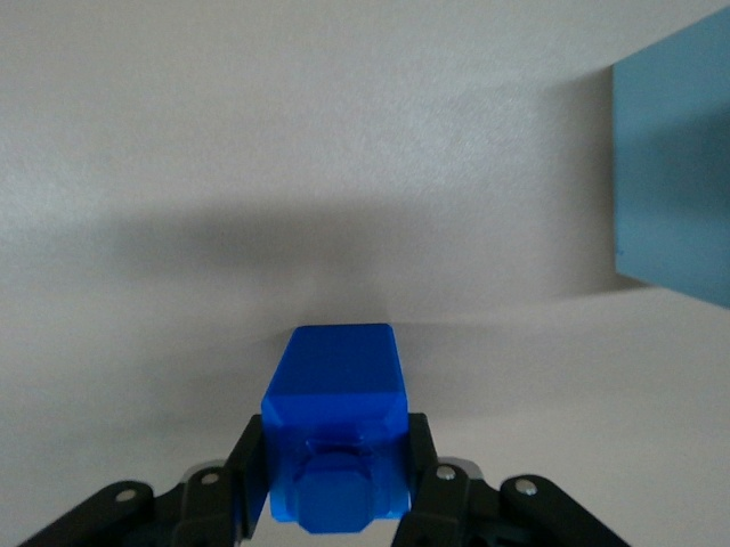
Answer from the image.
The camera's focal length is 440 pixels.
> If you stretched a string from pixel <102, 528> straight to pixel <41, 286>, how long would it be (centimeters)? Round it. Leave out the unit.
15
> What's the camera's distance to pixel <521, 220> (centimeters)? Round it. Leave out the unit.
20
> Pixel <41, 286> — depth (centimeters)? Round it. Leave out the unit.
20
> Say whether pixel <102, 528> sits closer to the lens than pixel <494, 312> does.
yes
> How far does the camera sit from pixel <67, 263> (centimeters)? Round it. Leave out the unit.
20
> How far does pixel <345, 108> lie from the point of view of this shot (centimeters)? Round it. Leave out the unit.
19
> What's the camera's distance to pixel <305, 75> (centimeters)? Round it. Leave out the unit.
18
